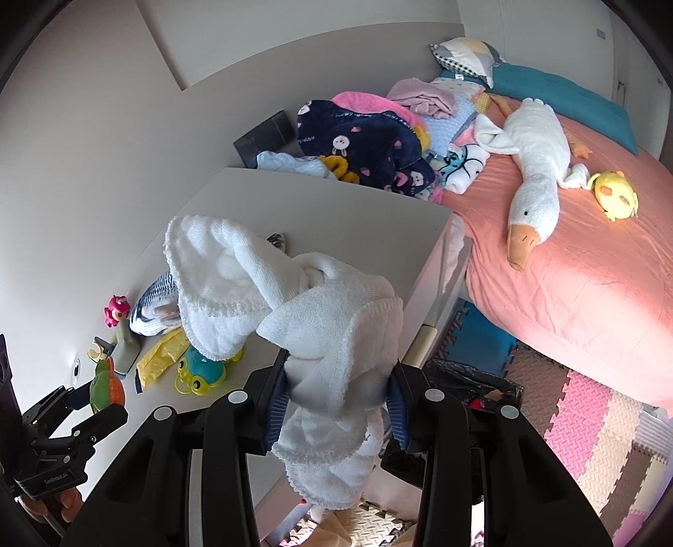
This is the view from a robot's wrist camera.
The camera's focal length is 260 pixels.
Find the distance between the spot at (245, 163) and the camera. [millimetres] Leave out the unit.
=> 545
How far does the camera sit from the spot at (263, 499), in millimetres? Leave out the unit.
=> 157
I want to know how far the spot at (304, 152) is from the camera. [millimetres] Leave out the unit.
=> 595
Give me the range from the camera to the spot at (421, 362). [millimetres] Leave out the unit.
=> 501
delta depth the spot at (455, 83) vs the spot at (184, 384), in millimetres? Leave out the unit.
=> 754
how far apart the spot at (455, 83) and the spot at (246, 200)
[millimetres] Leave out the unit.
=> 1343
